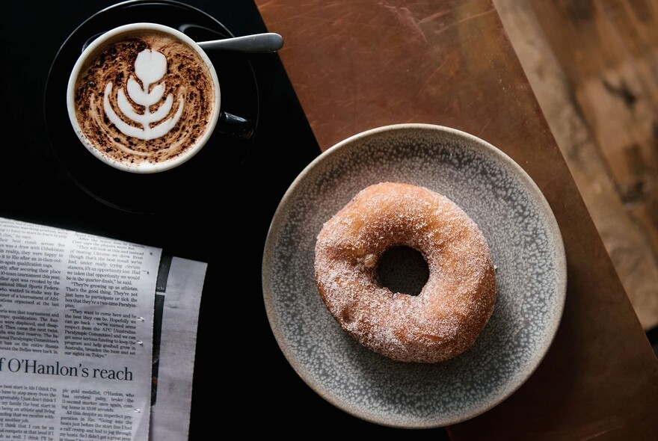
**What width must the gripper clear to close on the cup rim located at (144, 164)?**
8.7 centimeters wide.

**How wide is the plate rim located at (517, 172) from the gripper's point of view?**
roughly 18.3 centimeters

**the cappuccino how wide**
About 8.7 centimeters.

**open gripper how much for the white ceramic coffee cup?**
Around 8.7 centimeters, I'd say.

